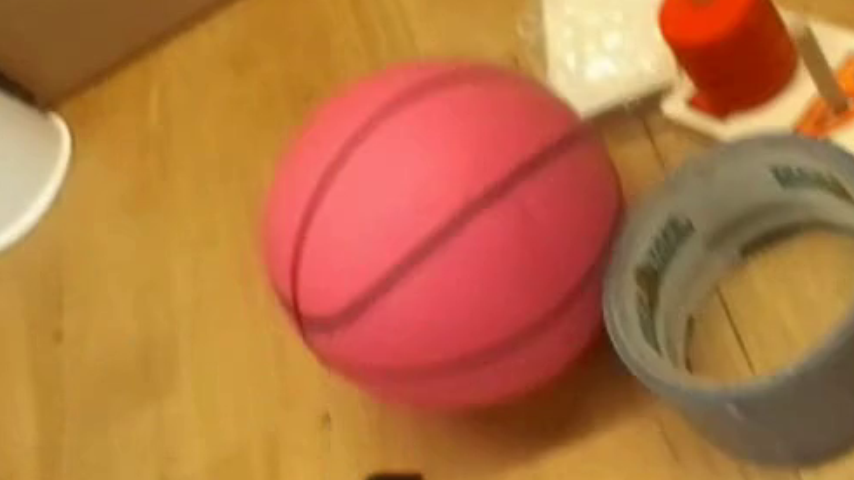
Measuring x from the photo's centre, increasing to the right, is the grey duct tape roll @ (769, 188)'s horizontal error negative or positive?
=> positive
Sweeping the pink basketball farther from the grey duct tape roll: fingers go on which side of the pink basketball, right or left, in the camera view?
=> right
